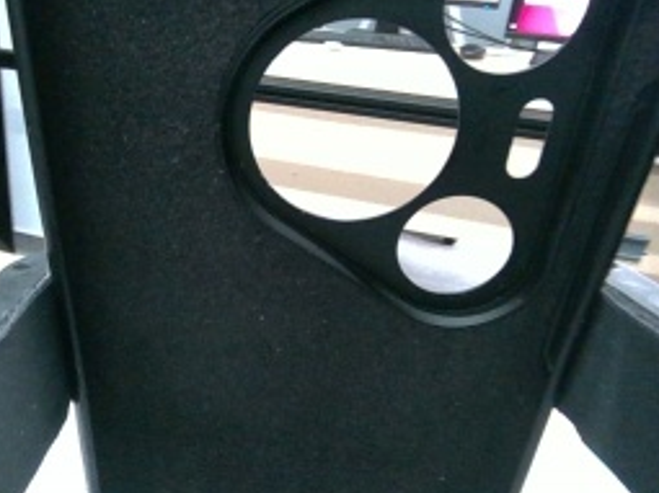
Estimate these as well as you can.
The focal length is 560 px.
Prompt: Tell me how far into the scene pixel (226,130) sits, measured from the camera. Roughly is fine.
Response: Around 0.06 m.

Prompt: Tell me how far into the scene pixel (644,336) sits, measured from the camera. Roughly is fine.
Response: Around 0.08 m.

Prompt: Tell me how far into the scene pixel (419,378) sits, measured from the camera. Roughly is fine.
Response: Around 0.08 m.

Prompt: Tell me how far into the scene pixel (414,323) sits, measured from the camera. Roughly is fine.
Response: Around 0.08 m.

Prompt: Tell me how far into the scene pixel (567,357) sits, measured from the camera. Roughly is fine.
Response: Around 0.08 m.

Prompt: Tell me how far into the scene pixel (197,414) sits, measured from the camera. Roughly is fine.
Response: Around 0.08 m.

